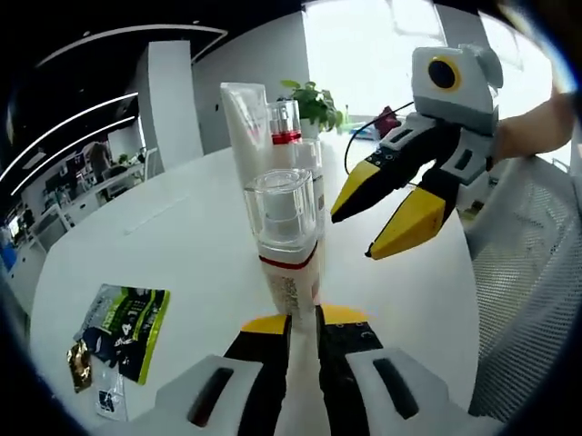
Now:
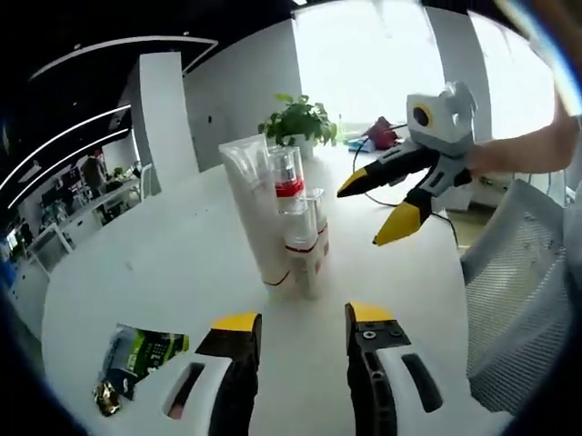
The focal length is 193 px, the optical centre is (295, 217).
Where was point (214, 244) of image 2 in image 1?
[210, 210]
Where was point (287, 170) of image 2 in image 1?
[285, 119]
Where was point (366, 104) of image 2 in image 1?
[373, 98]
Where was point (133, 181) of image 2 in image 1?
[137, 166]
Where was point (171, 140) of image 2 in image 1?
[177, 126]
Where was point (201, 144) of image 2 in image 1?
[207, 132]
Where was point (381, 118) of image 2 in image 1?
[386, 108]
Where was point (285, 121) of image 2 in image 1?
hidden
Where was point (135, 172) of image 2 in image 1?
[139, 157]
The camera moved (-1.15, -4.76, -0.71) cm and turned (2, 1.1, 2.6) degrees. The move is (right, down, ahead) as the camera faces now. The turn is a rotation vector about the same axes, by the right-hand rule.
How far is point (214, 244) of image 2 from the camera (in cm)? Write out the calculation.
Match in image 1: (210, 210)
Lens distortion: too large to triangulate
Depth by eye ≈ 35.3 cm
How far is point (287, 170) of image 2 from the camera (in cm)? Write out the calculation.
Match in image 1: (285, 119)
Lens distortion: too large to triangulate
Depth by eye ≈ 20.5 cm
